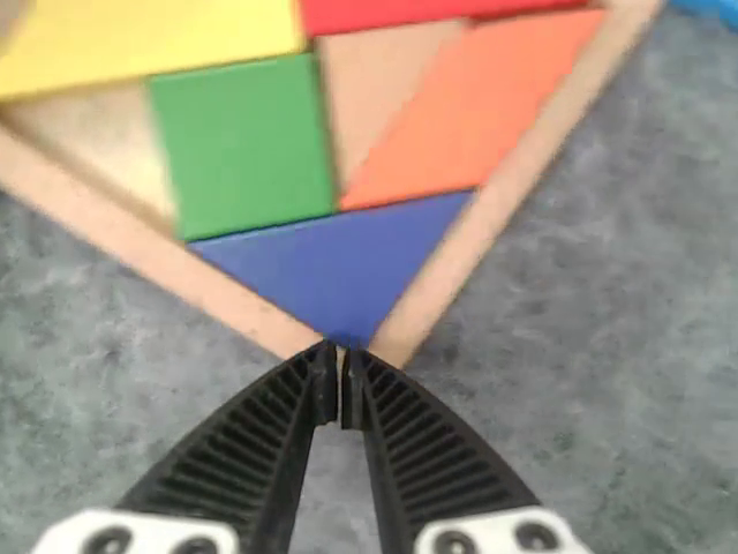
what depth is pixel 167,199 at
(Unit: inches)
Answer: 4.8 inches
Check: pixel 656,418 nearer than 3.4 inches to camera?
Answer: no
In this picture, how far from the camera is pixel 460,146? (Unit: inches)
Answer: 4.8 inches
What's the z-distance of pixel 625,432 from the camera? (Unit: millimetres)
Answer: 148 millimetres
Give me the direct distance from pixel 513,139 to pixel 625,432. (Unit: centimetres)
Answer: 8.9 centimetres
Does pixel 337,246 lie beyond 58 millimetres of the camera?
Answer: yes
